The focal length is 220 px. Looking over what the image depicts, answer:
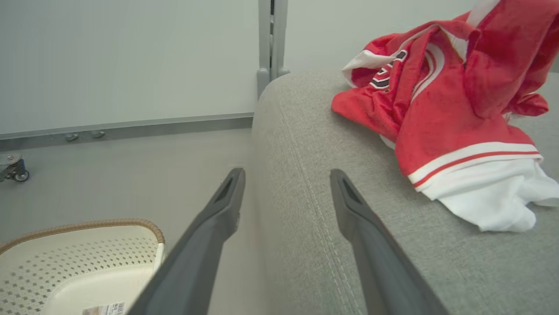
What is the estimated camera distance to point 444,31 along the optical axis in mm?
173

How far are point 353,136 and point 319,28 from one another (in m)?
0.508

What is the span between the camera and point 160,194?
1.903 feet

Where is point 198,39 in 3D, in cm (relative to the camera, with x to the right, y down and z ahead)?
(-22.0, -31.5, 57.1)

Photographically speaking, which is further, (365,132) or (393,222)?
(365,132)

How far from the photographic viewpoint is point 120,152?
688 mm

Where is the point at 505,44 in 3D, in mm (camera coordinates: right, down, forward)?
(164, -81, 146)

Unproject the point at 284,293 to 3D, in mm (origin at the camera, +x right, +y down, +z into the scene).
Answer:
(6, 138, 212)

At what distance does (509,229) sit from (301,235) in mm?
165

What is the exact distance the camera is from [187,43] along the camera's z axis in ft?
1.878

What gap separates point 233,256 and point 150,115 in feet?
1.696

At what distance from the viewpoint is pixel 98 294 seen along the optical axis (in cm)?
39.4

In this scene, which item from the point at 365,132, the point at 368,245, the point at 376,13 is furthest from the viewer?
the point at 376,13

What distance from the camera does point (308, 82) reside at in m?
0.359

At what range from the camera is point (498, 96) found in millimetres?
152

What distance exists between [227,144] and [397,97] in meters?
0.614

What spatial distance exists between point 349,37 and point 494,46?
1.896ft

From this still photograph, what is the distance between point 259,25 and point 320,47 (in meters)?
0.197

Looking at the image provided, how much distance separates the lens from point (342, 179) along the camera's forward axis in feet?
0.338

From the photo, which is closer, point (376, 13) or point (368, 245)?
point (368, 245)

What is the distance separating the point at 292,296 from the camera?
198 mm

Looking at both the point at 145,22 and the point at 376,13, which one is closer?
the point at 145,22

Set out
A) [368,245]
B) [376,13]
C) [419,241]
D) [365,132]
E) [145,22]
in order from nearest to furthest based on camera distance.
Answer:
[368,245]
[419,241]
[365,132]
[145,22]
[376,13]
